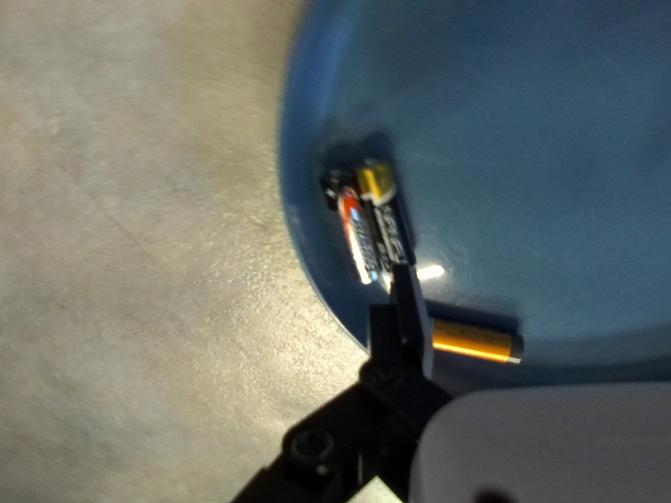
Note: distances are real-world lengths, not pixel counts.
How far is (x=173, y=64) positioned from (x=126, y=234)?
3.25 inches

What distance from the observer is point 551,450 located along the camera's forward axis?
0.227ft

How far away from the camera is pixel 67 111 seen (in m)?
0.203

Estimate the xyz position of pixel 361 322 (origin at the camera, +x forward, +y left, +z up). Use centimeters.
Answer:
(21.7, -1.2, -3.2)

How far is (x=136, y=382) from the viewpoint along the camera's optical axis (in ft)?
0.916

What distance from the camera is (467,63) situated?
0.173 metres

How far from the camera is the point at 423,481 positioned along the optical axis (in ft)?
0.231

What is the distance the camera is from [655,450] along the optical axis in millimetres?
68

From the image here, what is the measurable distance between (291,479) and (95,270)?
18.9 centimetres

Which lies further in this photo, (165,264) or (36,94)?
(165,264)

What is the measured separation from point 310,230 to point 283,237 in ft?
0.083

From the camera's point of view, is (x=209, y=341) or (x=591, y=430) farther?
(x=209, y=341)

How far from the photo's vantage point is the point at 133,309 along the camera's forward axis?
252 millimetres

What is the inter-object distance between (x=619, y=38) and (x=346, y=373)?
0.190m

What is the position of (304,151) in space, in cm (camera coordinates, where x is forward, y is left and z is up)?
(18.6, 1.2, 3.8)

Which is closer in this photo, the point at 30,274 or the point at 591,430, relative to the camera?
the point at 591,430

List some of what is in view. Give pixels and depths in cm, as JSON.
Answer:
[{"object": "orange battery", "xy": [474, 343], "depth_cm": 21.9}, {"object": "black-and-gold battery", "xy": [387, 220], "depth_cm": 19.2}, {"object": "red-and-silver battery", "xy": [358, 237], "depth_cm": 19.8}]

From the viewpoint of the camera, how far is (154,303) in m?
0.248
